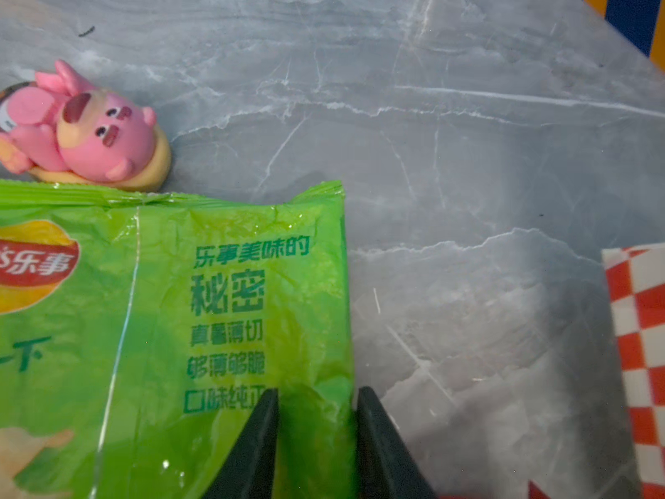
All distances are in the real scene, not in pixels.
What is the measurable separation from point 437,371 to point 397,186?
0.294 feet

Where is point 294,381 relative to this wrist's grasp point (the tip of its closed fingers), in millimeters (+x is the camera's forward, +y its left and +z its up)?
(2, 8, 7)

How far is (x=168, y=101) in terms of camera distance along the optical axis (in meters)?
0.153

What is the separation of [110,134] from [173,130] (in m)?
0.046

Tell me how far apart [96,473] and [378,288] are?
124mm

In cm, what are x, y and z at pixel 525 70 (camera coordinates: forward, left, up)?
(20.0, -13.3, 11.7)

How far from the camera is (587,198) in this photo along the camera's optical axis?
17.3 centimetres

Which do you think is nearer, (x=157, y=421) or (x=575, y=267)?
(x=157, y=421)

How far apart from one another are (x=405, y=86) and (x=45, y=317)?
21.3 cm

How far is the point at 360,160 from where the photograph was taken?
0.159m

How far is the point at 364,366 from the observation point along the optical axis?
12.7cm

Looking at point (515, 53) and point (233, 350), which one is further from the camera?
point (515, 53)

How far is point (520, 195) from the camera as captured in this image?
0.547 feet

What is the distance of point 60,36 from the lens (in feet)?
0.513

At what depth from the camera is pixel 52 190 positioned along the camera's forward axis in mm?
107

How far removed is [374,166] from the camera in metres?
0.159

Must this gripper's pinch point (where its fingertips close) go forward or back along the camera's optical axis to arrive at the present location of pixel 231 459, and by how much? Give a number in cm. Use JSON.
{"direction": "back", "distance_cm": 3.1}

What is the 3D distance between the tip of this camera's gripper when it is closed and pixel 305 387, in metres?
0.007

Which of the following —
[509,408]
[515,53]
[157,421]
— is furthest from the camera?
[515,53]

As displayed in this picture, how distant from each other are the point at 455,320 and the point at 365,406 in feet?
0.244

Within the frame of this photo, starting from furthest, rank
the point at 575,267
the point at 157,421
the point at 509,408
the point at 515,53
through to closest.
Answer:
the point at 515,53
the point at 575,267
the point at 509,408
the point at 157,421

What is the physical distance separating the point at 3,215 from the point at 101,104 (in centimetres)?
5.8

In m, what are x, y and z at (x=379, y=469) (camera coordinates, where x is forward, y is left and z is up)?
(0.064, -0.010, -0.046)

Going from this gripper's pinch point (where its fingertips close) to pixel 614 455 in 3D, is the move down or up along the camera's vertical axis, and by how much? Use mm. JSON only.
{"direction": "down", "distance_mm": 35}

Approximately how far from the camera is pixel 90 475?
0.091 meters

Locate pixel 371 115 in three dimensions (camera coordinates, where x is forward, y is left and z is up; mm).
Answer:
(170, -23, 76)

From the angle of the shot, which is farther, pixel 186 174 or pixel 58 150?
pixel 186 174
